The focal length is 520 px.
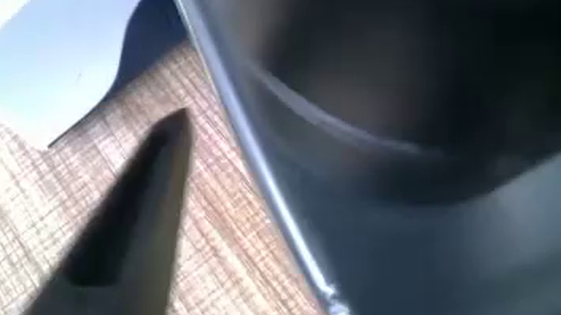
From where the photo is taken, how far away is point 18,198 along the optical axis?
0.487 ft

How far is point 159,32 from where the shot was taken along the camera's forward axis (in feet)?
0.471

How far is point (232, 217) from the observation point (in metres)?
0.148

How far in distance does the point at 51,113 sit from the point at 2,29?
1.40 inches

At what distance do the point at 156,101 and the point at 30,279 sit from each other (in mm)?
61

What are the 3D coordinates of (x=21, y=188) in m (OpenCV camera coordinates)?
(-0.074, 0.009, 0.149)

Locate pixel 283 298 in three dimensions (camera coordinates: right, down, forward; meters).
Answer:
(0.001, 0.039, 0.145)

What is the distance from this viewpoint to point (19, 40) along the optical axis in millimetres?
113

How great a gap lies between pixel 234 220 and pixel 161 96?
1.70 inches

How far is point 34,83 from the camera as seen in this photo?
4.97 inches

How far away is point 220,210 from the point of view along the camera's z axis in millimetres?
148

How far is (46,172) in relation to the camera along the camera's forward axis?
0.150 meters

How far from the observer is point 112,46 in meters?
0.135

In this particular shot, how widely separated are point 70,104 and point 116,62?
0.055ft
